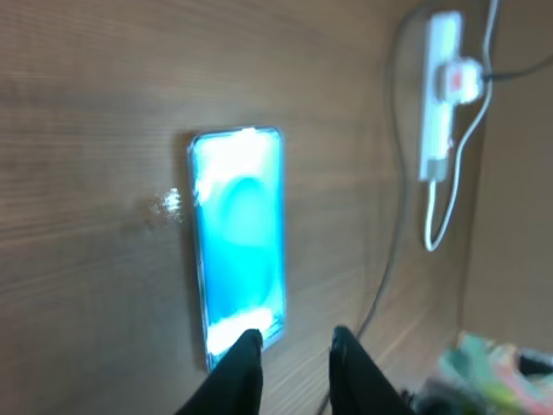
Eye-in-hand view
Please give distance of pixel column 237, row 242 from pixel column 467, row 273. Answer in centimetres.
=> Best guess: 78 centimetres.
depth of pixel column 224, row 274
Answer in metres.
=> Looks like 0.23 metres.
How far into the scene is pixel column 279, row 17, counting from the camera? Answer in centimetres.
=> Looks like 25 centimetres.
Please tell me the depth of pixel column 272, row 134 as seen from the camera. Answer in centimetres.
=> Roughly 25 centimetres.
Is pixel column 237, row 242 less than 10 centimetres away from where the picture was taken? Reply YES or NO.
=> NO
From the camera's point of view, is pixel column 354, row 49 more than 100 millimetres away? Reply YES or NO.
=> YES
